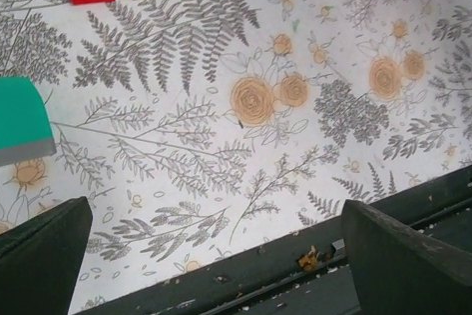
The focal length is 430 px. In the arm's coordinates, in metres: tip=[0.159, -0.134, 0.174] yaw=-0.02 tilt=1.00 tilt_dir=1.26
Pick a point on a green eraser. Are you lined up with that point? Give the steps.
Green eraser: pixel (8, 116)
Going straight down, the gripper lands at: (118, 194)
Offset right in the picture ≈ -0.071 m
Offset up in the picture ≈ 0.048 m
Picture right, in the arm's axes = (cos(yaw), sin(yaw)) = (cos(-0.02), sin(-0.02)) = (1.000, -0.020)
Picture up, in the arm's axes = (-sin(yaw), cos(yaw)) = (0.020, 1.000)
Move = offset right × picture right + offset up × picture up = -0.071 × (1.000, -0.020) + 0.048 × (0.020, 1.000) = (-0.070, 0.049) m
New position = tip + move = (0.159, -0.134) + (-0.070, 0.049) = (0.089, -0.085) m
Length of the move = √((-0.070)² + 0.049²) = 0.085 m
Lined up (within 0.02 m)? 0.085 ≥ 0.02, so no
